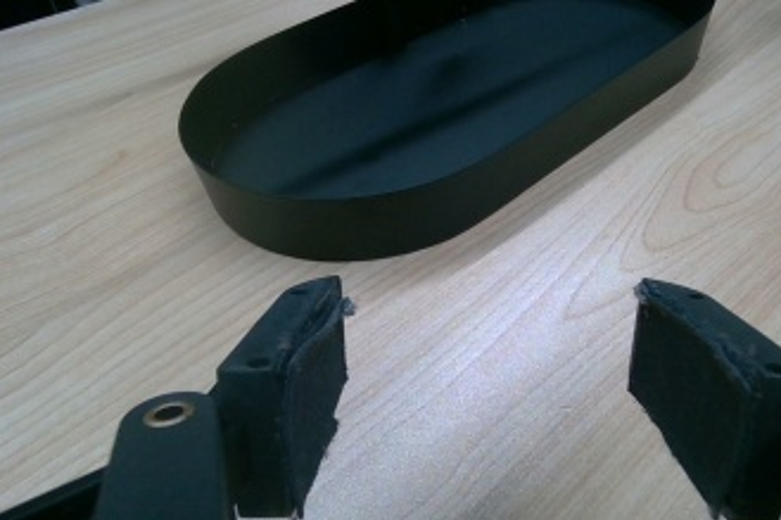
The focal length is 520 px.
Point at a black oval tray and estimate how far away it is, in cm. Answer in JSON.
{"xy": [388, 117], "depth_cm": 26.0}
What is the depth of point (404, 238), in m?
0.192
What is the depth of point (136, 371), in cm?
17.1
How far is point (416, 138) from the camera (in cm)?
24.6
